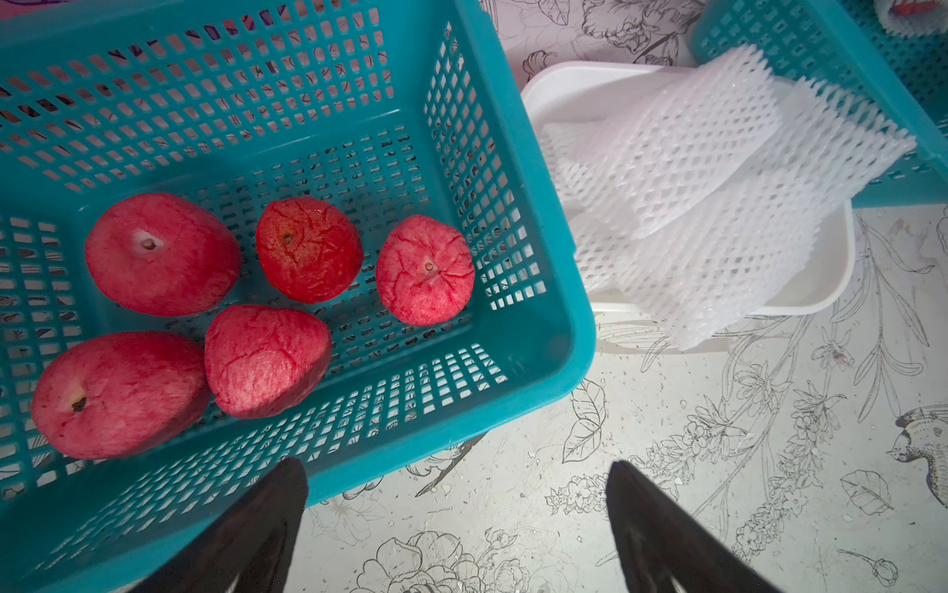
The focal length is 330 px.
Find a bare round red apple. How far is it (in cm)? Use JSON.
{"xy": [123, 392], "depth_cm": 18.2}
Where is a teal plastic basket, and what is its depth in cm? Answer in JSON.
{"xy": [238, 104], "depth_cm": 23.3}
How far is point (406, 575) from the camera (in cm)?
24.8
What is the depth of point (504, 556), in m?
0.255
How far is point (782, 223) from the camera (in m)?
0.211
